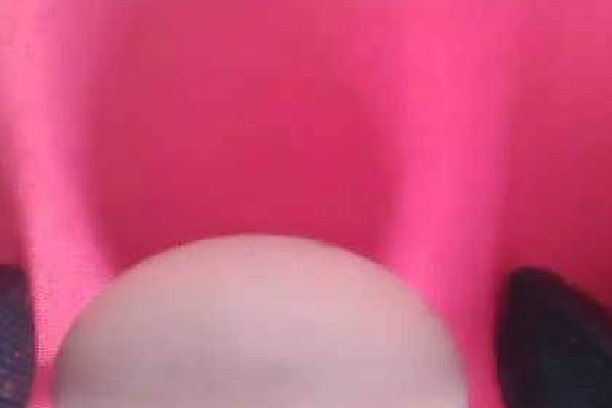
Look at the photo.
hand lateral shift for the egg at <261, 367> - 0.1 inches left.
